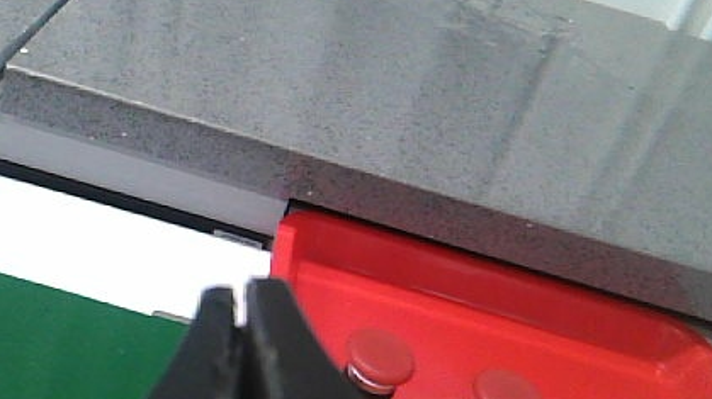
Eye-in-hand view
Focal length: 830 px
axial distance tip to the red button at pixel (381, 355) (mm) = 280
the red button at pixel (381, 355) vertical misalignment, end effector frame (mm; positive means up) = -205
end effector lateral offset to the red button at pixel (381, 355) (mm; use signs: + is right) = +72
